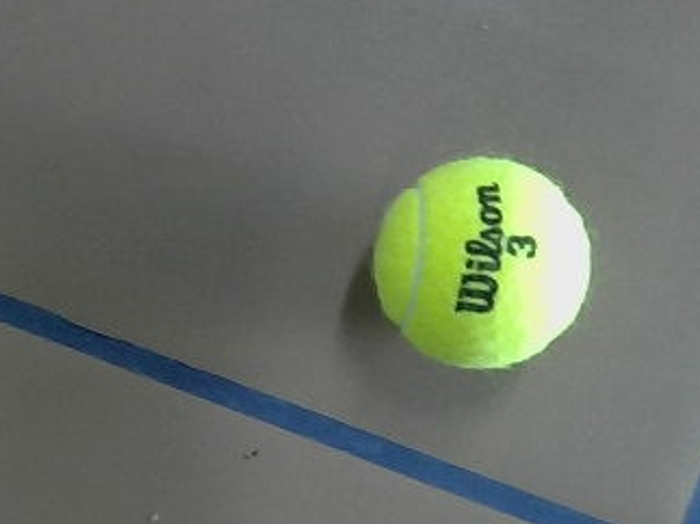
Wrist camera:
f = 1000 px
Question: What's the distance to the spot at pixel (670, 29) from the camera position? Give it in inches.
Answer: I'd estimate 14.9 inches.

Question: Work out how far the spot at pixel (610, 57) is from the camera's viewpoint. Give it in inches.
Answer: About 14.8 inches.

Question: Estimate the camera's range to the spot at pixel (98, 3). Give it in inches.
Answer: Its depth is about 14.3 inches.

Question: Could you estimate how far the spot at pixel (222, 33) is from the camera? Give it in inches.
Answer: Estimated at 14.4 inches.

